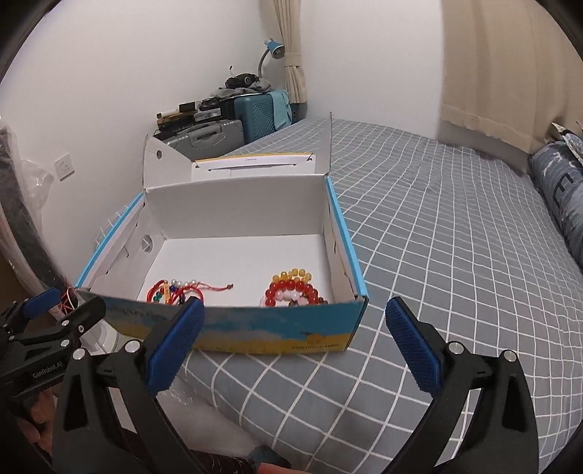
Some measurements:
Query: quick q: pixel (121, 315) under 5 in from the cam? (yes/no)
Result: no
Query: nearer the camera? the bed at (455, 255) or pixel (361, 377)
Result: pixel (361, 377)
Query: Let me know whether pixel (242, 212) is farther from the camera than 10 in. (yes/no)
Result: yes
